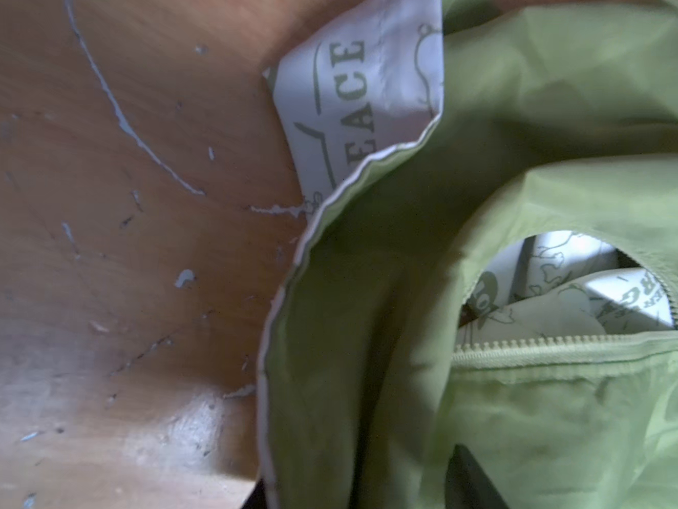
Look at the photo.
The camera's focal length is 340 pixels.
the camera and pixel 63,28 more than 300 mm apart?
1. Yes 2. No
2
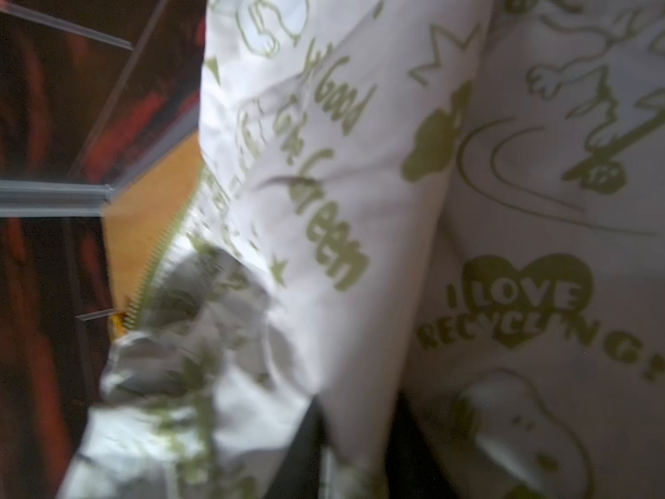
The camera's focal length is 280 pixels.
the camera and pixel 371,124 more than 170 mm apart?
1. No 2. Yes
1
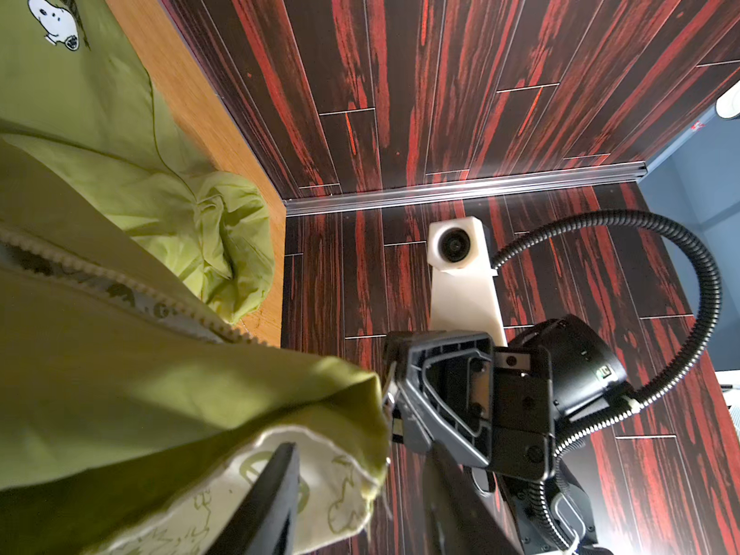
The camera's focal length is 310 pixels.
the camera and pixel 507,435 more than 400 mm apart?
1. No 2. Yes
1
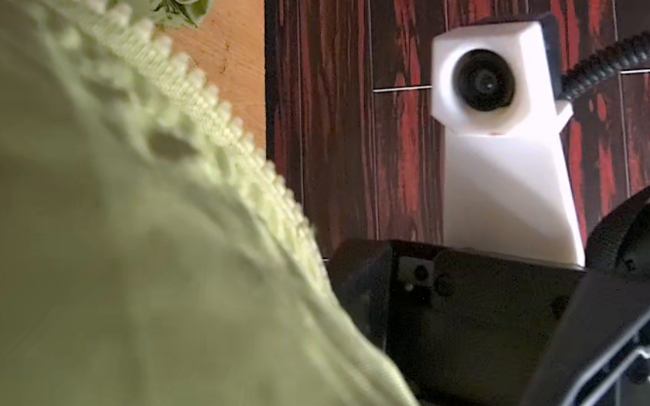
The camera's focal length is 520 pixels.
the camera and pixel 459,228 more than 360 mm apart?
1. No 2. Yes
1
